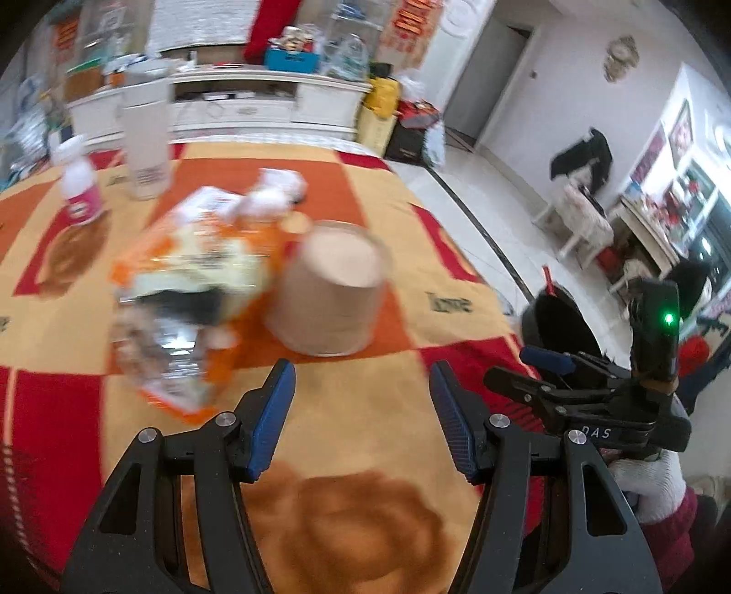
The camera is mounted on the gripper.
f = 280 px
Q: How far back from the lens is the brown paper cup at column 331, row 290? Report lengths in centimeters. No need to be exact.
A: 15 centimeters.
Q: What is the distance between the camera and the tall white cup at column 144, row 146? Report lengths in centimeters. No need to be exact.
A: 21 centimeters.
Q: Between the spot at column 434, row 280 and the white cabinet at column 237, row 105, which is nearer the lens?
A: The spot at column 434, row 280.
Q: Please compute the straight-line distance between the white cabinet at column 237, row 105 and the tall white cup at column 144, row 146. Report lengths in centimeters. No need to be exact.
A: 146 centimeters.
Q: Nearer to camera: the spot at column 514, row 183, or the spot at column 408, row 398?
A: The spot at column 408, row 398.
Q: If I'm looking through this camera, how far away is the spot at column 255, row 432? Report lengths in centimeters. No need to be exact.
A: 7 centimeters.
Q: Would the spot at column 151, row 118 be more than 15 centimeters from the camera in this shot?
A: Yes.
